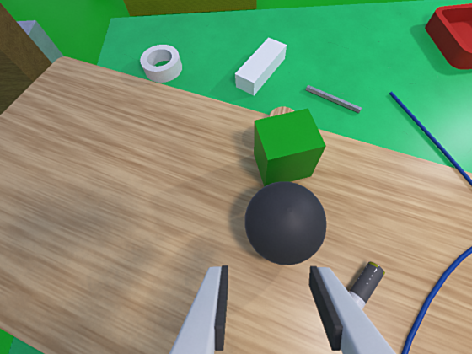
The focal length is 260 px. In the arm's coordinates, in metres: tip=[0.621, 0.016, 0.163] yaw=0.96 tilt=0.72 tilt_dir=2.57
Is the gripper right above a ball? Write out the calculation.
Ball: pixel (285, 223)
Where the gripper would land if it went straight down: (259, 287)
Error right in the image: about 0.018 m
Error up in the image: about 0.038 m
Image right, in the arm's axes = (cos(yaw), sin(yaw)) = (cos(0.96), sin(0.96)) = (0.574, 0.819)
Image up, in the arm's axes = (-sin(yaw), cos(yaw)) = (-0.819, 0.574)
Move = error right * image right + error up * image up = 0.018 * (0.574, 0.819) + 0.038 * (-0.819, 0.574) = (-0.021, 0.037) m
New position = tip + move = (0.621, 0.016) + (-0.021, 0.037) = (0.600, 0.053) m
Length of the move = sqrt((-0.021)^2 + 0.037^2) = 0.043 m
Lined up (within 0.02 m)? 0.043 >= 0.02, so no
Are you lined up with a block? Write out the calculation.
Block: pixel (286, 147)
Where the gripper would land if it went straight down: (259, 287)
Error right in the image: about 0.025 m
Error up in the image: about 0.103 m
Image right, in the arm's axes = (cos(yaw), sin(yaw)) = (cos(0.96), sin(0.96)) = (0.574, 0.819)
Image up, in the arm's axes = (-sin(yaw), cos(yaw)) = (-0.819, 0.574)
Move = error right * image right + error up * image up = 0.025 * (0.574, 0.819) + 0.103 * (-0.819, 0.574) = (-0.070, 0.080) m
New position = tip + move = (0.621, 0.016) + (-0.070, 0.080) = (0.551, 0.096) m
Length of the move = sqrt((-0.070)^2 + 0.080^2) = 0.106 m
Lined up (within 0.02 m)? 0.106 >= 0.02, so no
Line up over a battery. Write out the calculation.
Battery: pixel (367, 283)
Where the gripper would land if it went straight down: (259, 287)
Error right in the image: about 0.087 m
Error up in the image: about 0.003 m
Image right, in the arm's axes = (cos(yaw), sin(yaw)) = (cos(0.96), sin(0.96)) = (0.574, 0.819)
Image up, in the arm's axes = (-sin(yaw), cos(yaw)) = (-0.819, 0.574)
Move = error right * image right + error up * image up = 0.087 * (0.574, 0.819) + 0.003 * (-0.819, 0.574) = (0.047, 0.073) m
New position = tip + move = (0.621, 0.016) + (0.047, 0.073) = (0.668, 0.089) m
Length of the move = sqrt(0.047^2 + 0.073^2) = 0.087 m
Lined up before the move (within 0.02 m)? 0.087 >= 0.02, so no
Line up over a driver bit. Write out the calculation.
Driver bit: pixel (334, 99)
Where the gripper would land if it went straight down: (259, 287)
Error right in the image: about 0.094 m
Error up in the image: about 0.202 m
Image right, in the arm's axes = (cos(yaw), sin(yaw)) = (cos(0.96), sin(0.96)) = (0.574, 0.819)
Image up, in the arm's axes = (-sin(yaw), cos(yaw)) = (-0.819, 0.574)
Move = error right * image right + error up * image up = 0.094 * (0.574, 0.819) + 0.202 * (-0.819, 0.574) = (-0.111, 0.193) m
New position = tip + move = (0.621, 0.016) + (-0.111, 0.193) = (0.510, 0.209) m
Length of the move = sqrt((-0.111)^2 + 0.193^2) = 0.223 m
Lined up before the move (within 0.02 m)? 0.223 >= 0.02, so no
